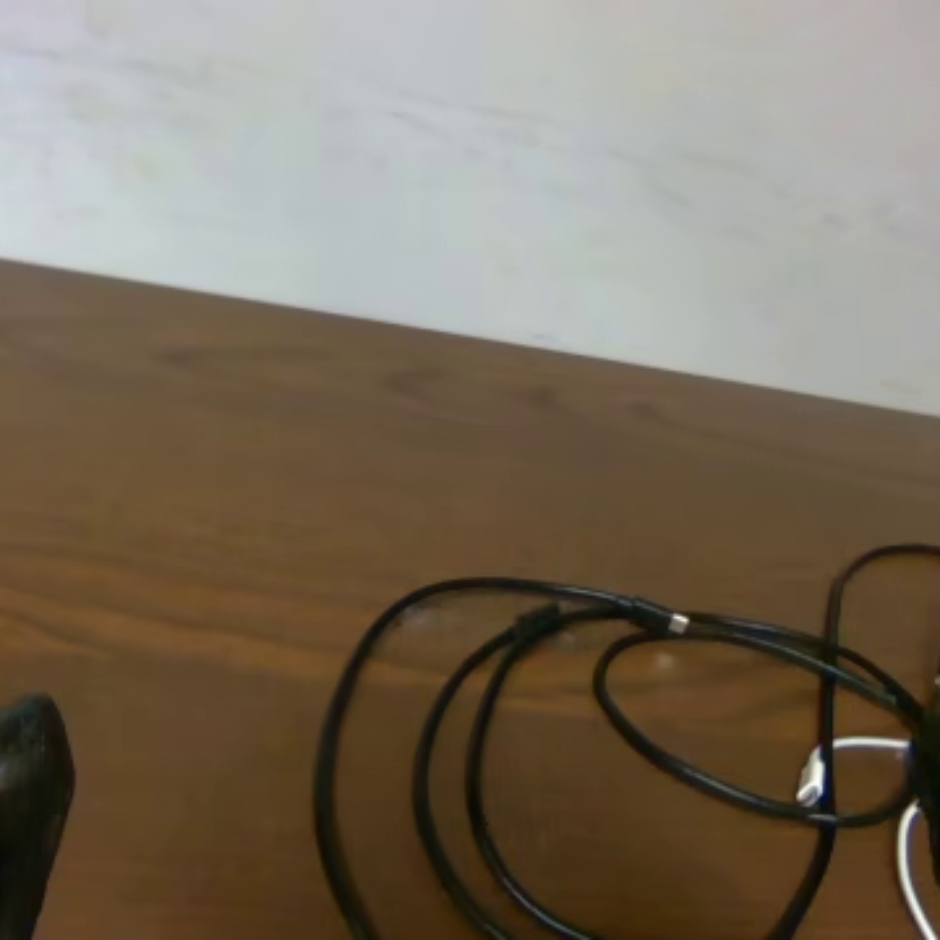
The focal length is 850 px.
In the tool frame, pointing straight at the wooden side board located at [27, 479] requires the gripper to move down.
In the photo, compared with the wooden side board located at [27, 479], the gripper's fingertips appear lower.
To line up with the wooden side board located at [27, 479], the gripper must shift left.
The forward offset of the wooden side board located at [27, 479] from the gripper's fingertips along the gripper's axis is 27.6 centimetres.
